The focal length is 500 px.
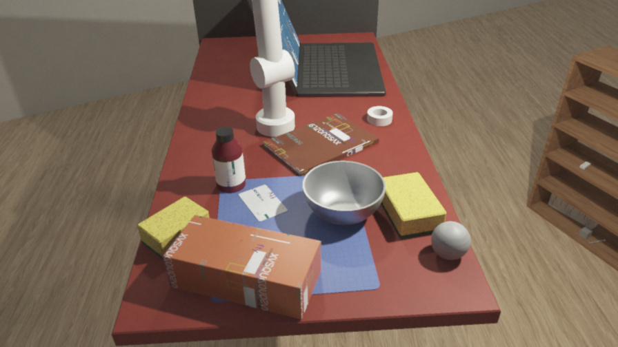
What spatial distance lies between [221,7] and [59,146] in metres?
1.652

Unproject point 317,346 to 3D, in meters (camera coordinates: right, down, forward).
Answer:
(0.028, 0.570, 1.657)

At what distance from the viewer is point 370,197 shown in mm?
851

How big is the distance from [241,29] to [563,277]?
4.794 ft

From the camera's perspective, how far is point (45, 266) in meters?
1.971

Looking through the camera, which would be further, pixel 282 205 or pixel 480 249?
pixel 480 249

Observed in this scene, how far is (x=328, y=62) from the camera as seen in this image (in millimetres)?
1321

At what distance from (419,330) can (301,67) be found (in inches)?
38.62

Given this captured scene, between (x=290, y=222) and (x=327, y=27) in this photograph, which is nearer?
(x=290, y=222)

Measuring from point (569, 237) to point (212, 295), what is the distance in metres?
1.813

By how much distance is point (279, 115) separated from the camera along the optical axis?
1.037 meters

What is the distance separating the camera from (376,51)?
1410mm

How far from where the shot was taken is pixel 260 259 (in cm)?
67.7

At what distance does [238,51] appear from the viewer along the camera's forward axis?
4.674 ft

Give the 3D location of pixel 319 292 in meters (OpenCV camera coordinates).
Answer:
(0.014, 0.168, 0.708)

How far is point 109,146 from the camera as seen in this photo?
267.5 centimetres

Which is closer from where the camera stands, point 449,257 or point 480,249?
point 449,257
